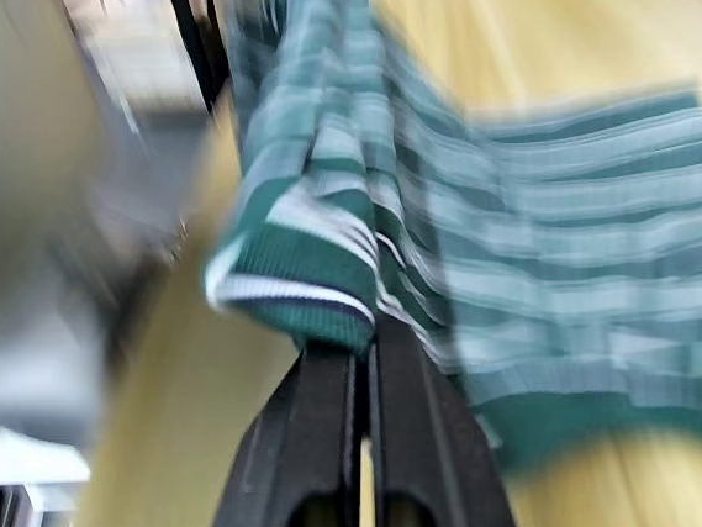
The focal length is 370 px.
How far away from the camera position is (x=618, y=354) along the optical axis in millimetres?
149

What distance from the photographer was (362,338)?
0.233 feet

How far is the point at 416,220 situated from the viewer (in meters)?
0.203

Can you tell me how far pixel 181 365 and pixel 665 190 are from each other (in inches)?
11.13

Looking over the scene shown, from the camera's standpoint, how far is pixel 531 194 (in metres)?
0.220

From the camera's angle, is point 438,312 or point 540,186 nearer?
point 438,312

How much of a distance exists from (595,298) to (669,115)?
0.163 meters

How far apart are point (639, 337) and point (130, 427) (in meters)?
0.235

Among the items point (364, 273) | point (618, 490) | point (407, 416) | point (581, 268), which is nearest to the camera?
point (407, 416)

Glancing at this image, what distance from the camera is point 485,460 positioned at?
5.6 centimetres

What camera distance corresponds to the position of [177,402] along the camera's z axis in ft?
0.606

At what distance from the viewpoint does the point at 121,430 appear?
0.180 metres

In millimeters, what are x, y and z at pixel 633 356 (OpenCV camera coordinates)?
(117, 38, 148)

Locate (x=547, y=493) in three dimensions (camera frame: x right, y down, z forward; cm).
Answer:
(7.3, 8.6, 13.2)

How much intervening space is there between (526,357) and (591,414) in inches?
1.19

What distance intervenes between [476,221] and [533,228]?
31 mm

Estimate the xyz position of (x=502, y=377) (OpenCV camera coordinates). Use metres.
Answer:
(0.062, 0.047, 0.149)

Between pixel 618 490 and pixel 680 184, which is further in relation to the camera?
pixel 680 184

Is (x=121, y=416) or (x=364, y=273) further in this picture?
(x=121, y=416)

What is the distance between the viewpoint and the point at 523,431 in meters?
0.136

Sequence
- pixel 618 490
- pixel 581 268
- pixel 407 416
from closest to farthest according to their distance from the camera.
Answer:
pixel 407 416, pixel 618 490, pixel 581 268

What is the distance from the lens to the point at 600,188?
21.6cm

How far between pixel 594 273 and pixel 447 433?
0.162m
